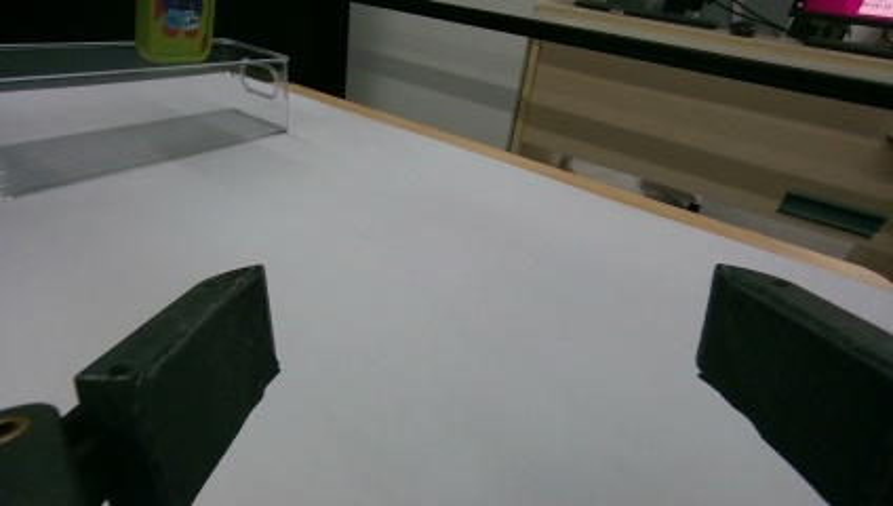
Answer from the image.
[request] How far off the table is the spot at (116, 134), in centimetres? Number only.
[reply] 2.5
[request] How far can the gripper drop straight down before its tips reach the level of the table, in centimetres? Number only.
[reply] 9.8
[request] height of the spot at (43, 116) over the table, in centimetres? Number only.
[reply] 4.3
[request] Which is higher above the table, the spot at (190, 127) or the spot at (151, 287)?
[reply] spot at (190, 127)
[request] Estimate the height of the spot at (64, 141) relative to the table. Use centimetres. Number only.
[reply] 2.3
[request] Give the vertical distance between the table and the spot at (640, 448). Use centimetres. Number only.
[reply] 0.0
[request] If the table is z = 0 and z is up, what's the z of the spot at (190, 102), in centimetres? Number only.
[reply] 4.4
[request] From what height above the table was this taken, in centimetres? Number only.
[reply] 16.3
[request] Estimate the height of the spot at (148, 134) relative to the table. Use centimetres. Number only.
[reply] 2.2
